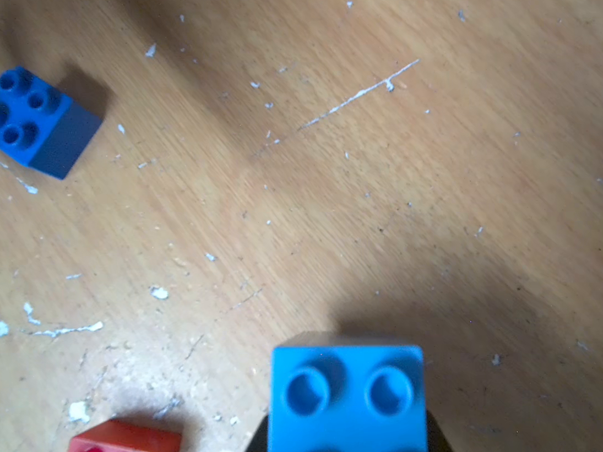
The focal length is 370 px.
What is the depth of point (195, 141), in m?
0.166
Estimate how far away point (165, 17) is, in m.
0.179
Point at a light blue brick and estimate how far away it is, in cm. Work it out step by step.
Position in the image: (348, 409)
Opposite edges: (267, 447), (427, 447)
Span in the image = 427 − 267 = 160 px
Actual span ≈ 3.1 cm
Depth = focal length × actual span / span in the image = 370 × 3.1 / 160 = 7.2 cm
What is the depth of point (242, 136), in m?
0.165
